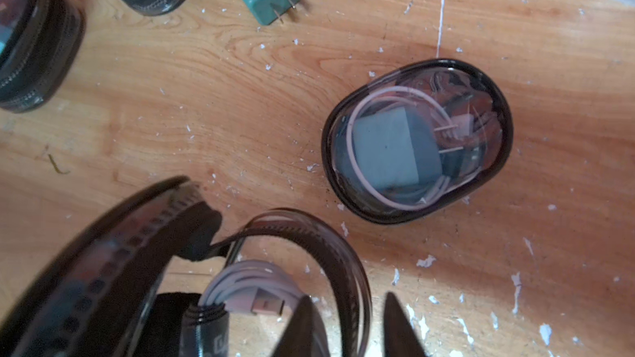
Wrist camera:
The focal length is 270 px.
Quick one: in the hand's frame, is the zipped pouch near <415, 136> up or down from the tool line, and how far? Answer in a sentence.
The up/down offset of the zipped pouch near <415, 136> from the tool axis, in the end effector's frame, is 2.8 cm up.

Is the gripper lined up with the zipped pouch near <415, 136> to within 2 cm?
Nope.

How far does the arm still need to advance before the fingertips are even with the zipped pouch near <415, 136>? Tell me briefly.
Approximately 7.7 cm.

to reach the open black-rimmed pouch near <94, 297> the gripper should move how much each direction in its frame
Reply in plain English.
5.6 cm left, 3.6 cm up and 2.3 cm back, relative to the hand.

